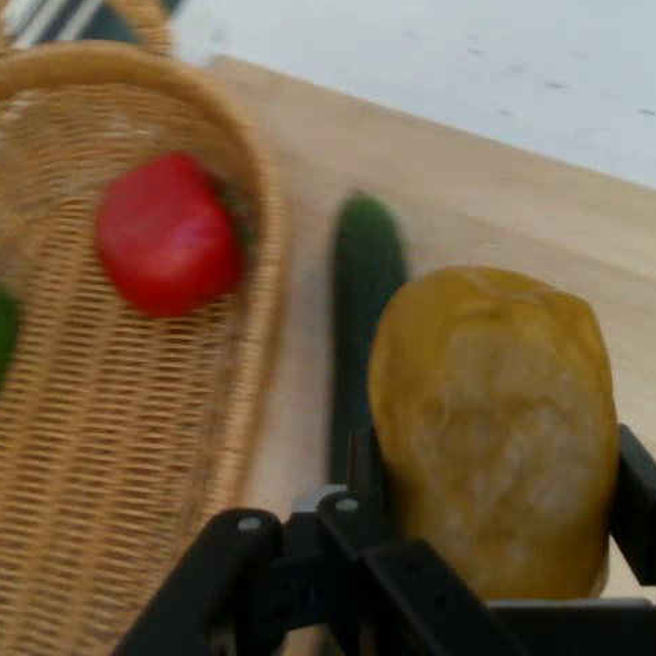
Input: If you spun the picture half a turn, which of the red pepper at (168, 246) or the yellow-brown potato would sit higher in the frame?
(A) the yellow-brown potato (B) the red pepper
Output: (A)
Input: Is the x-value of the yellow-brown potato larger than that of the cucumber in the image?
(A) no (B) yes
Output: (B)
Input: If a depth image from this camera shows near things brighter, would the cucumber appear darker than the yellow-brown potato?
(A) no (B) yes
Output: (B)
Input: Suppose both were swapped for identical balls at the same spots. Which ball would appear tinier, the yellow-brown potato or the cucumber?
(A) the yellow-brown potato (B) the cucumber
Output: (B)
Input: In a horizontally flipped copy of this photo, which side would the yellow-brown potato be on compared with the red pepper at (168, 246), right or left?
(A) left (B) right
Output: (A)
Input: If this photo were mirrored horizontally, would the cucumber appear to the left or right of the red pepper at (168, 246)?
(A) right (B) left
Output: (B)
